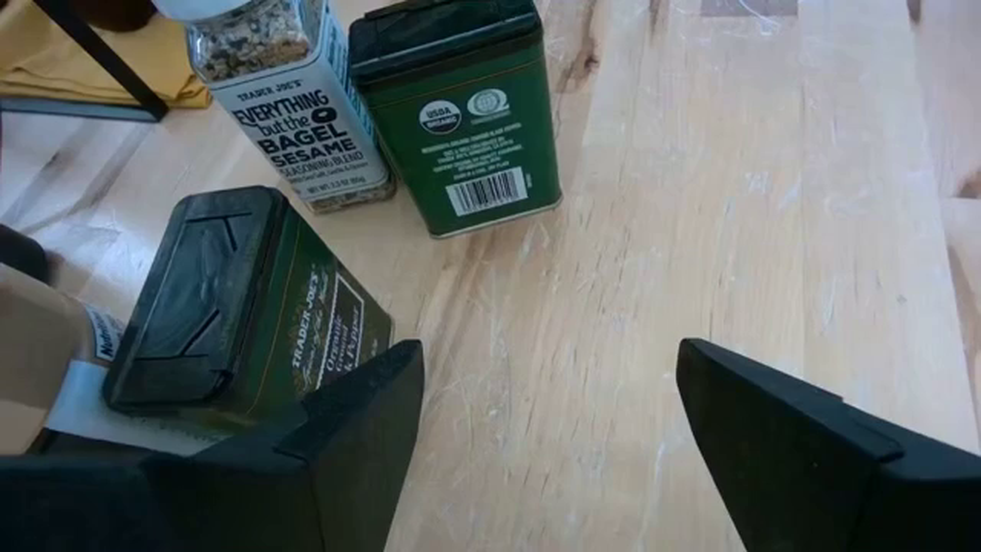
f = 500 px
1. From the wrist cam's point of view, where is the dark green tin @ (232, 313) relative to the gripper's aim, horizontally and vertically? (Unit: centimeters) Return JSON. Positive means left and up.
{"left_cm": 6.8, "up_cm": 1.1}
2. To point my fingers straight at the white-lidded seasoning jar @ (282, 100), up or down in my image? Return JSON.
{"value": "up"}
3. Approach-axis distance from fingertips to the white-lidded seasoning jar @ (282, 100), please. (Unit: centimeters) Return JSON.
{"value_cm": 8.7}
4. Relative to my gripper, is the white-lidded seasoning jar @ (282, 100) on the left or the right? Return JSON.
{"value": "left"}
